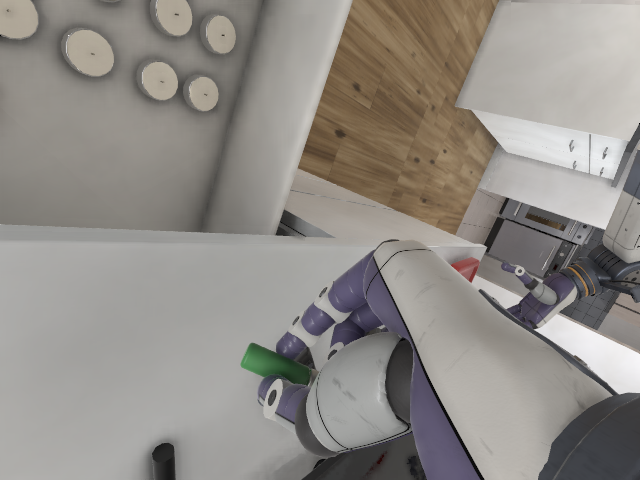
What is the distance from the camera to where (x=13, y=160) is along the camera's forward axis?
1.002 feet

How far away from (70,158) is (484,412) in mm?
400

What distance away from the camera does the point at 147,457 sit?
10.40 inches

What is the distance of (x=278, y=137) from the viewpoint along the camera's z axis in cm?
39.0

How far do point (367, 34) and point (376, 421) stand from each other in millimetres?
1511

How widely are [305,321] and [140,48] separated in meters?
0.328

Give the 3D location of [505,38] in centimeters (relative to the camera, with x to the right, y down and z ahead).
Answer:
(105.2, -114.3, 195.7)

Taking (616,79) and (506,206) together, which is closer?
(616,79)

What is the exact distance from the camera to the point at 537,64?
1860 mm

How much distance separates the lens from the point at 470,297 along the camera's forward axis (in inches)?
3.90

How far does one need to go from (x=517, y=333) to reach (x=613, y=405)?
0.072ft

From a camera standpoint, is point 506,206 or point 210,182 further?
point 506,206

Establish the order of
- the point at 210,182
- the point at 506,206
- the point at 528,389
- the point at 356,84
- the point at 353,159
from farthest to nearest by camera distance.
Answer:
1. the point at 506,206
2. the point at 353,159
3. the point at 356,84
4. the point at 210,182
5. the point at 528,389

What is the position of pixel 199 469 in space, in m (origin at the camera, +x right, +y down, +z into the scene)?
(-0.113, 0.215, 0.323)

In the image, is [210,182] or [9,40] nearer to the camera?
[9,40]

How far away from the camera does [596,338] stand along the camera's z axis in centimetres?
261.8

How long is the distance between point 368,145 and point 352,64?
0.395m

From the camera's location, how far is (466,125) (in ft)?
7.845

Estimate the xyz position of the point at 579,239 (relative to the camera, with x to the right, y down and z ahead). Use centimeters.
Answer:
(274.9, -0.5, 365.7)

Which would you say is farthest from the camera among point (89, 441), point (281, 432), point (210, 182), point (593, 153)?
point (593, 153)

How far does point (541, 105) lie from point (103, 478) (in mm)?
2267

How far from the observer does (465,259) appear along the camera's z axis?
2.250 ft

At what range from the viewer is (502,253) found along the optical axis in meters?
4.104
